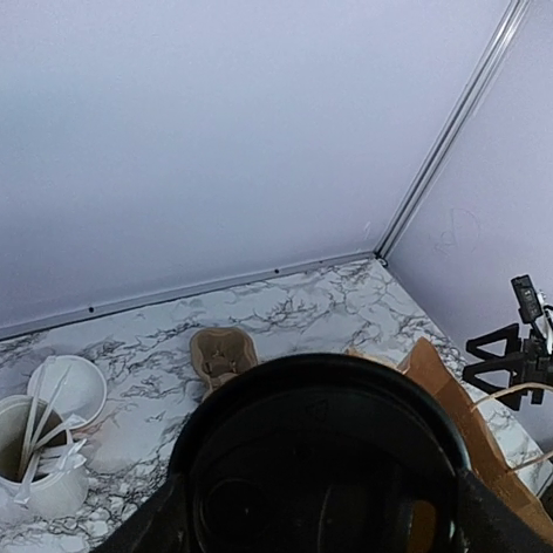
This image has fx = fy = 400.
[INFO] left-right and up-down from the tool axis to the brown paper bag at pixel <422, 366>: Right by 103mm, then down by 140mm.
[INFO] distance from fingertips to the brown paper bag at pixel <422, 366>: 305mm.
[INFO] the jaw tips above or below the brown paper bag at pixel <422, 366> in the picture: Below.
